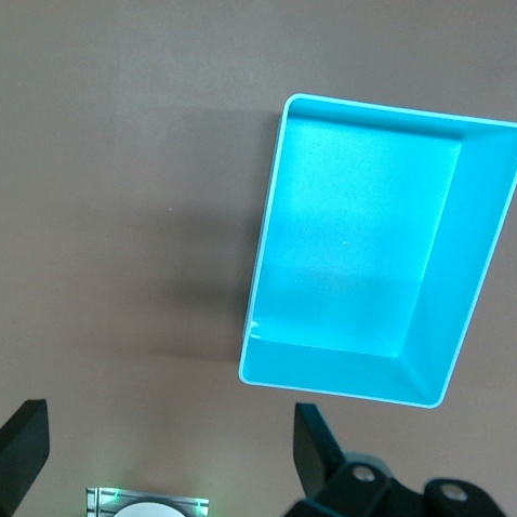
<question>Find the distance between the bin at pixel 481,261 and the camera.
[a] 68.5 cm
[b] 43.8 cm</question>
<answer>[b]</answer>
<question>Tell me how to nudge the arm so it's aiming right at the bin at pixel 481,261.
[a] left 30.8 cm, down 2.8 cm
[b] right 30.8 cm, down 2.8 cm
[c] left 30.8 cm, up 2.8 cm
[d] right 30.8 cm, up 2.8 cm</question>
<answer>[d]</answer>
